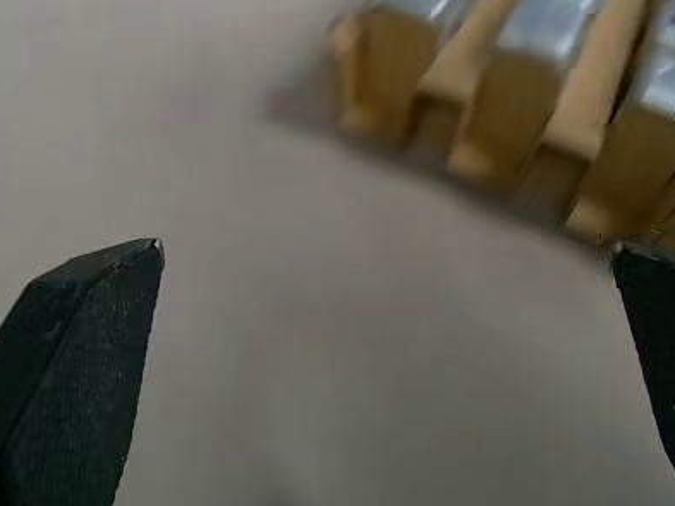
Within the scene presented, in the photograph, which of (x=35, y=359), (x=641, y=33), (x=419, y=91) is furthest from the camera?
(x=641, y=33)

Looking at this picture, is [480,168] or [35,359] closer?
[35,359]

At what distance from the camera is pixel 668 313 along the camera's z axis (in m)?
0.088

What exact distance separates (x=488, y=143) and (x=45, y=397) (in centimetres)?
19.6

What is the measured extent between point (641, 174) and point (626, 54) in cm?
5.5

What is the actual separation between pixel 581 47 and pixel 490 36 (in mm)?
34

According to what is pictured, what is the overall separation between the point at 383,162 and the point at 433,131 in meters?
0.021

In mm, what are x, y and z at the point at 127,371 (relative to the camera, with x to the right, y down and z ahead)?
(-26, 15, 86)

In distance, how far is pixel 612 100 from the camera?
0.734 feet

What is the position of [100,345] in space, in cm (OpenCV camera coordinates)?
(-2.7, 1.0, 7.6)

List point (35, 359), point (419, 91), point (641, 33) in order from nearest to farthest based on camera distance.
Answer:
point (35, 359), point (419, 91), point (641, 33)

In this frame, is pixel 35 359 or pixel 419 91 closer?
pixel 35 359

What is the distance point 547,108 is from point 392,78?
54 mm

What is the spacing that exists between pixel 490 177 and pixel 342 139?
5.4cm

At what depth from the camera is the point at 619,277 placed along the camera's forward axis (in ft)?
0.336

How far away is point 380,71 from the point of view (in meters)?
0.237

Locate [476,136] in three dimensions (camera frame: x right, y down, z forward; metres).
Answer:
(0.048, -0.041, 0.236)

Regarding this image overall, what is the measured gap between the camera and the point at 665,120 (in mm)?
209

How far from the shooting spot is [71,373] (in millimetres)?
68

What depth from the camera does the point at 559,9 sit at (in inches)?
9.36

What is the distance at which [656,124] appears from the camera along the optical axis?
0.691ft

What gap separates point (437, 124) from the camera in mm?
230
